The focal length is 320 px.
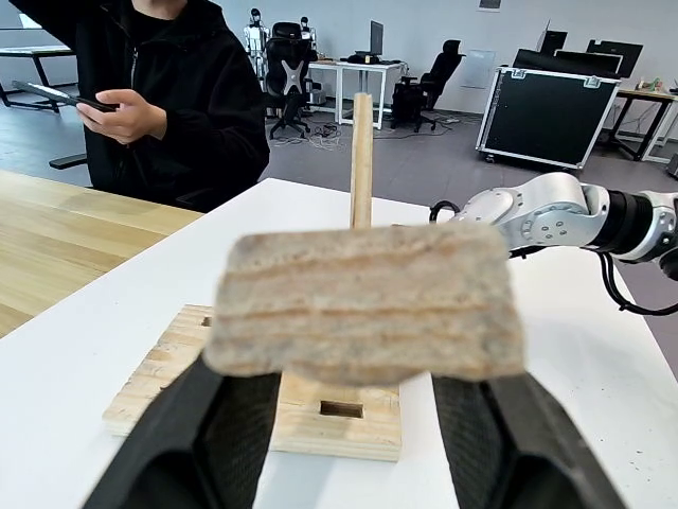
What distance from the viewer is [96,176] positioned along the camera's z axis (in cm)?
71.6

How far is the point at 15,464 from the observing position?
23.9 centimetres

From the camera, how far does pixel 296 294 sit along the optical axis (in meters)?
0.061

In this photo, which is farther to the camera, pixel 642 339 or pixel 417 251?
pixel 642 339

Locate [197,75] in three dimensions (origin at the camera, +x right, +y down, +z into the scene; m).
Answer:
(-0.336, -0.451, 0.717)

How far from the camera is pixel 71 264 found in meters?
0.453

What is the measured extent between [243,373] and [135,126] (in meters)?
0.633

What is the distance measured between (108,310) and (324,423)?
0.298 meters

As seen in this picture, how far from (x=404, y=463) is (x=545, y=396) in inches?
9.11

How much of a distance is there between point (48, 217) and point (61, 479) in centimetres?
51.0

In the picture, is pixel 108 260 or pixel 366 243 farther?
pixel 108 260

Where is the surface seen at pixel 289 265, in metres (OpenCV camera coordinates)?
(-0.012, -0.002, 0.064)

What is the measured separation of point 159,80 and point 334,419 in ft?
2.639

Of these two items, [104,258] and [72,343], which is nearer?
[72,343]

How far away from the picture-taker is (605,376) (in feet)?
1.114

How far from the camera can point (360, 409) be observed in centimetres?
26.6

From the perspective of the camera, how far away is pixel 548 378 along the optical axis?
1.100 feet

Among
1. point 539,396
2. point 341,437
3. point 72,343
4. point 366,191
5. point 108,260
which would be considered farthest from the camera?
point 108,260

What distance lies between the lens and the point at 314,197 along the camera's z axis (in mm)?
703

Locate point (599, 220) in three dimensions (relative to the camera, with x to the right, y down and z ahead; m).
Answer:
(0.227, -0.053, 0.291)

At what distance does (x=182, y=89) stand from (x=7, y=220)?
422mm

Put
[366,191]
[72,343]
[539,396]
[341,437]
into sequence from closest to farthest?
[539,396]
[366,191]
[341,437]
[72,343]

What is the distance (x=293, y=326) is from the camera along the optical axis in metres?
0.060
